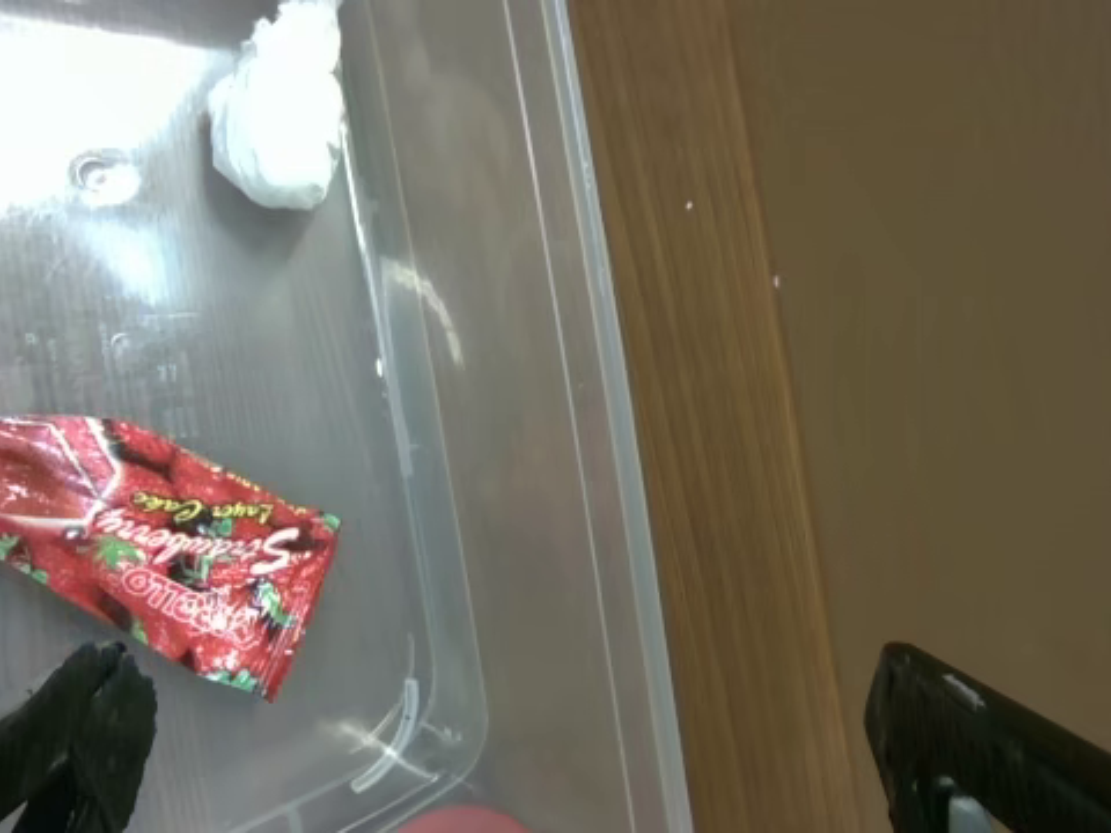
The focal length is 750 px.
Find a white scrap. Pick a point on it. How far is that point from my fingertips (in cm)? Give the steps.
Where the fingertips would meet: at (503, 685), depth ≈ 9.5 cm
White scrap: at (283, 116), depth ≈ 22.6 cm
Forward = object depth - fingertip depth = 22.6 - 9.5 = 13.1 cm
Right of the fingertips ≈ -6.8 cm
Down from the fingertips ≈ -12.5 cm
Straight-line distance = √(forward² + right² + down²) = √(13.1² + (-6.8)² + (-12.5)²) = 19.3 cm
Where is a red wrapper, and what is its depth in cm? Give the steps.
Location: (72, 521)
Opposite edges: (12, 563), (80, 416)
Apparent span = √((80 - 12)² + (563 - 416)²) = 162 px
True span ≈ 4.0 cm
Distance = focal length × true span / apparent span = 750 × 4.0 / 162 = 18.5 cm
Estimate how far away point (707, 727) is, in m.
0.360
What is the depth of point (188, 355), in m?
0.230
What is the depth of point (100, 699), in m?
0.085
